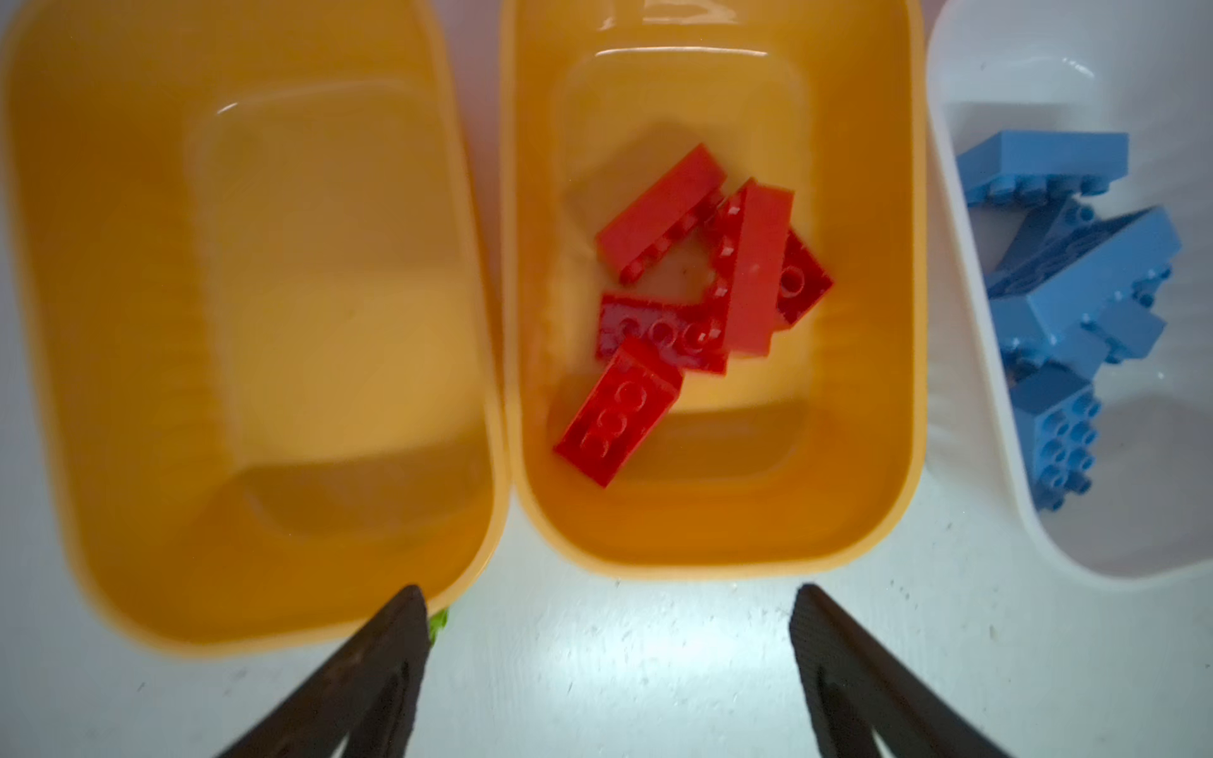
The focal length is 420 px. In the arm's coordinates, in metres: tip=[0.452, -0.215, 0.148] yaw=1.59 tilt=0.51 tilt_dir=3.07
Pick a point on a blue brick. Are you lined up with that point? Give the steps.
Blue brick: pixel (1084, 272)
Where the gripper would land: (593, 499)
Error right in the image ≈ 0.193 m
Error up in the image ≈ 0.091 m
Image right, in the arm's axes = (cos(yaw), sin(yaw)) = (cos(1.59), sin(1.59)) = (-0.019, 1.000)
Image up, in the arm's axes = (-sin(yaw), cos(yaw)) = (-1.000, -0.019)
Move = error right × image right + error up × image up = 0.193 × (-0.019, 1.000) + 0.091 × (-1.000, -0.019) = (-0.095, 0.191) m
New position = tip + move = (0.452, -0.215) + (-0.095, 0.191) = (0.357, -0.024) m
Distance to move = √((-0.095)² + 0.191²) = 0.213 m
Lined up (within 0.02 m)? 0.213 ≥ 0.02, so no
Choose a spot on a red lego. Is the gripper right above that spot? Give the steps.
Red lego: pixel (637, 388)
Where the gripper would land: (593, 499)
Error right in the image ≈ 0.018 m
Error up in the image ≈ 0.049 m
Image right, in the arm's axes = (cos(yaw), sin(yaw)) = (cos(1.59), sin(1.59)) = (-0.019, 1.000)
Image up, in the arm's axes = (-sin(yaw), cos(yaw)) = (-1.000, -0.019)
Move = error right × image right + error up × image up = 0.018 × (-0.019, 1.000) + 0.049 × (-1.000, -0.019) = (-0.049, 0.017) m
New position = tip + move = (0.452, -0.215) + (-0.049, 0.017) = (0.403, -0.198) m
Distance to move = √((-0.049)² + 0.017²) = 0.052 m
Lined up (within 0.02 m)? 0.052 ≥ 0.02, so no
